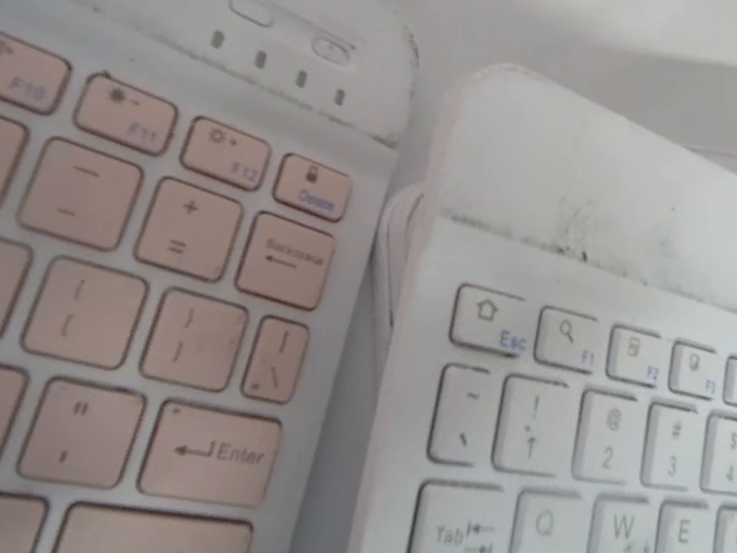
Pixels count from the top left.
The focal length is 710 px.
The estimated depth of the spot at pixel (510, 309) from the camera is 11.8 cm.
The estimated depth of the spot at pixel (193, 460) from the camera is 13.6 cm.
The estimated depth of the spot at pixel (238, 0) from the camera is 14.0 cm.
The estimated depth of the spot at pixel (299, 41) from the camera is 14.5 cm.
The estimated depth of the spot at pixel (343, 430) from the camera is 15.0 cm.
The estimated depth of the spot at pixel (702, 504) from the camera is 13.8 cm.
